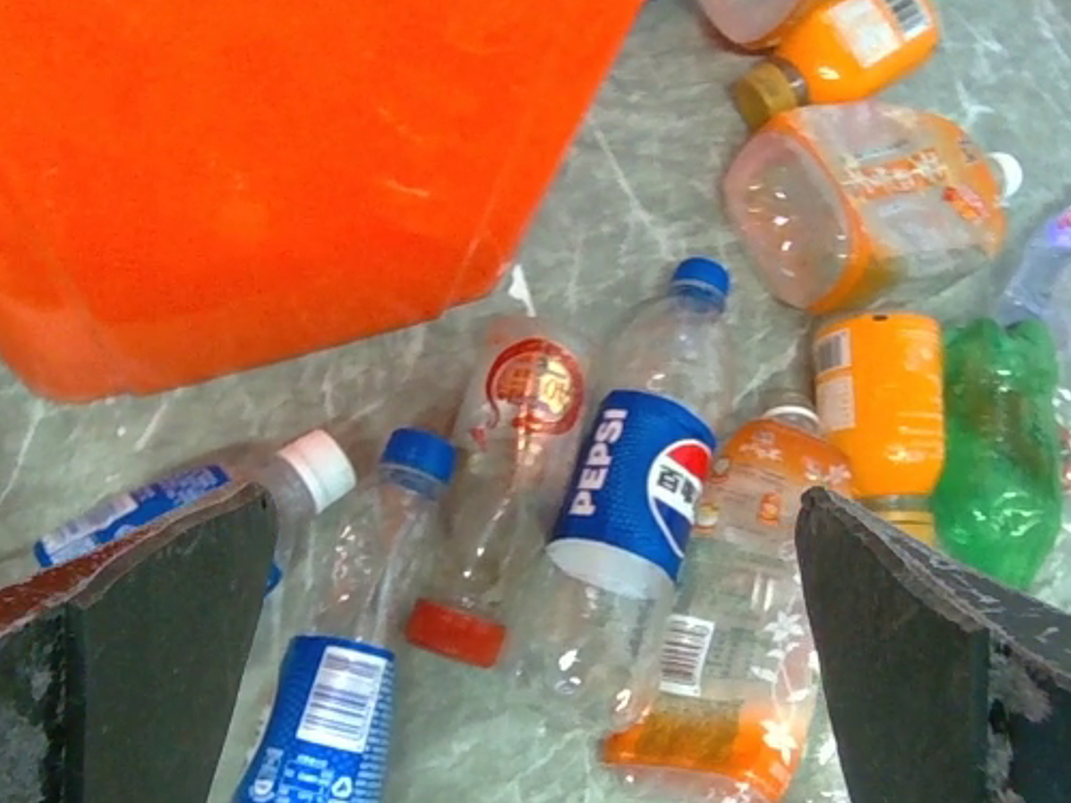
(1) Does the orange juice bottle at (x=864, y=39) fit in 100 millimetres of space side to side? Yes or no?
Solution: Yes.
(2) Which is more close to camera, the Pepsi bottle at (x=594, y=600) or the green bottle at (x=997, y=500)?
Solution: The Pepsi bottle.
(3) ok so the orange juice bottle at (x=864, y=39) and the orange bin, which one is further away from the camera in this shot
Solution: The orange juice bottle.
